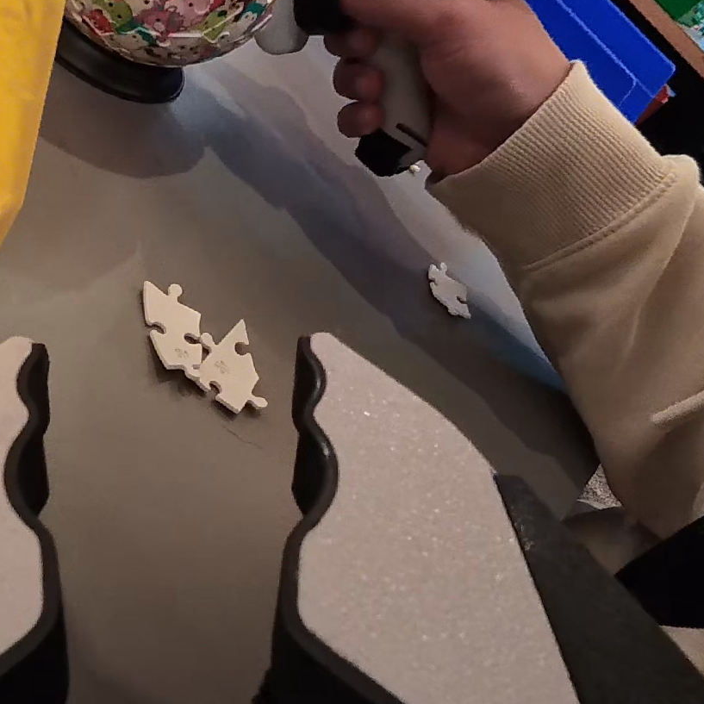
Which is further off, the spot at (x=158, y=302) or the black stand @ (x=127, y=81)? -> The black stand @ (x=127, y=81), it's more distant.
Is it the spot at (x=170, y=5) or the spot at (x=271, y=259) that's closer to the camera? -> The spot at (x=170, y=5), it seems.
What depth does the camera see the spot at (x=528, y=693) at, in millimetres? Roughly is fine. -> 70 mm or so.
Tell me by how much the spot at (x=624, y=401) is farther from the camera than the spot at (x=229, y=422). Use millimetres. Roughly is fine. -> 143 mm.
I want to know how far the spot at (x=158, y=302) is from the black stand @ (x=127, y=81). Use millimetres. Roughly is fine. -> Close to 130 mm.
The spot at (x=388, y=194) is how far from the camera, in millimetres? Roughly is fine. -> Roughly 447 mm.
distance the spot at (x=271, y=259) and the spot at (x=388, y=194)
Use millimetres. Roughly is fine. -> It's about 144 mm.
